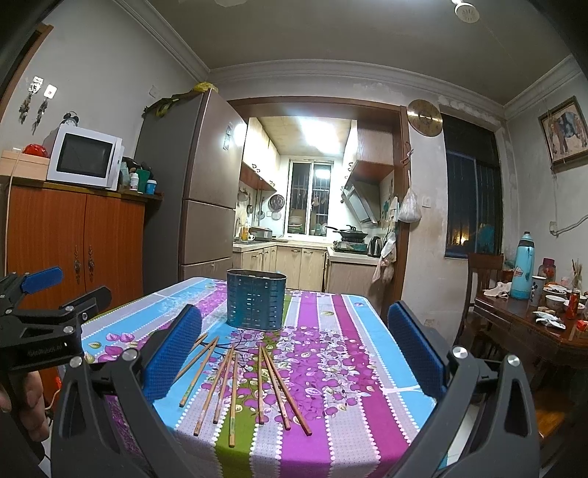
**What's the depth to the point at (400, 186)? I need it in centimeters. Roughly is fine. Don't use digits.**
One hundred sixty-four centimetres.

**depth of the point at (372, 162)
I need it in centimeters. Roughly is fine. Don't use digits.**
One hundred eighty-six centimetres.

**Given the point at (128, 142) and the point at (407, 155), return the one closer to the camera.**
The point at (128, 142).

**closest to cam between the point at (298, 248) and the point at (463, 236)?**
The point at (463, 236).

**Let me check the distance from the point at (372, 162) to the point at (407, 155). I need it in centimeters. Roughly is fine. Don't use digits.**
Thirty-eight centimetres.

